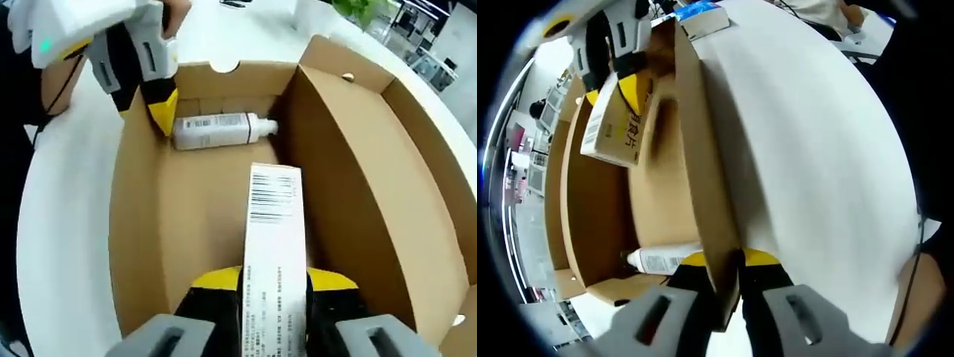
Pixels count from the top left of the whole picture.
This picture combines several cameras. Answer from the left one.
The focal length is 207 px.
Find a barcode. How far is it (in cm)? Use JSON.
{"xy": [272, 196], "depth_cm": 10.1}
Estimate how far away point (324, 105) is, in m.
0.163
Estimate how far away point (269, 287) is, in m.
0.080
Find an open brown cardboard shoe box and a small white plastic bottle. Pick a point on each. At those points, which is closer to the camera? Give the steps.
Open brown cardboard shoe box: pixel (378, 203), depth ≈ 11.9 cm
Small white plastic bottle: pixel (221, 129), depth ≈ 20.4 cm
Comparison: 11.9 < 20.4
Answer: open brown cardboard shoe box
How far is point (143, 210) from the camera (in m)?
0.136
